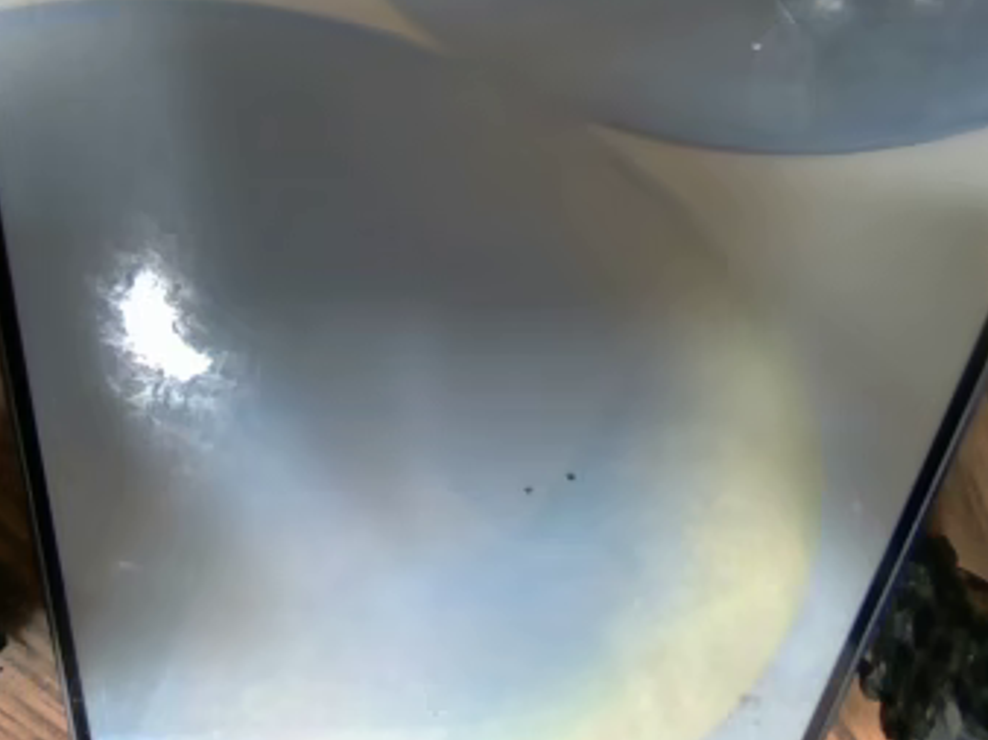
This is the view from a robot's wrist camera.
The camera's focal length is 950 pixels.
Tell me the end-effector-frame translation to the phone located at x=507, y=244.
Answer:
right 0.5cm; up 4.4cm; back 0.9cm
